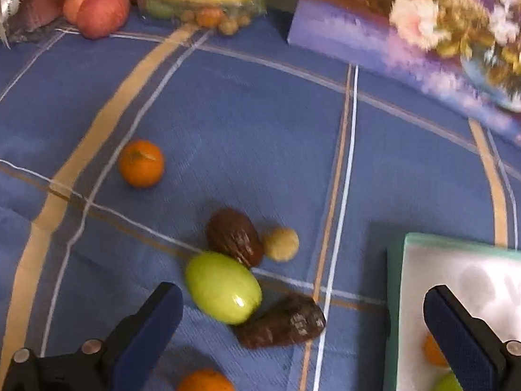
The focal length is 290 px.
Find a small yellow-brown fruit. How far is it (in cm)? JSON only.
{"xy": [281, 243], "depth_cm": 19.7}
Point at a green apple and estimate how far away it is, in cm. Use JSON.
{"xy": [221, 285], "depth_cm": 16.1}
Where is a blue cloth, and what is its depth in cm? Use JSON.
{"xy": [250, 117], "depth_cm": 26.2}
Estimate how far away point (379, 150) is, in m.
0.285
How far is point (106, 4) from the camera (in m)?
0.242
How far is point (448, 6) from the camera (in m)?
0.270
